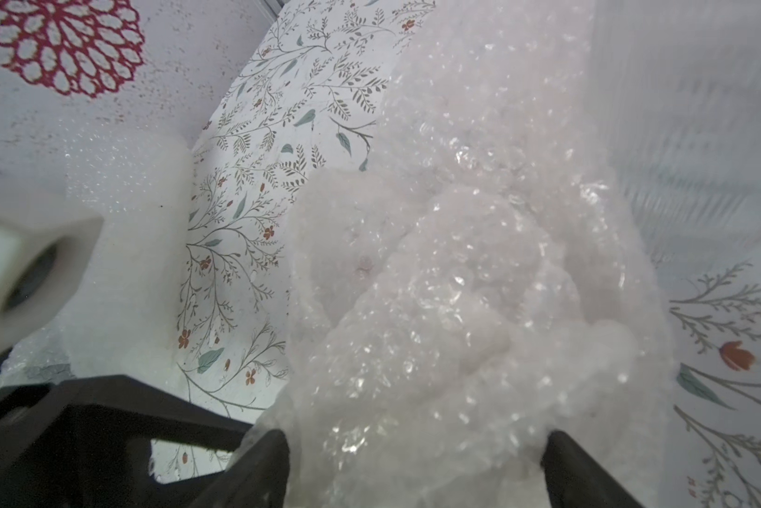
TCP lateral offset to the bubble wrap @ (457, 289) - Right by 13 millimeters.
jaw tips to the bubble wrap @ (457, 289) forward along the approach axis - 27 millimeters.
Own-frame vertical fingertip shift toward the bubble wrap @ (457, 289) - Up.
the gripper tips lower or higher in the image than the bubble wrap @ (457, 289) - Lower.
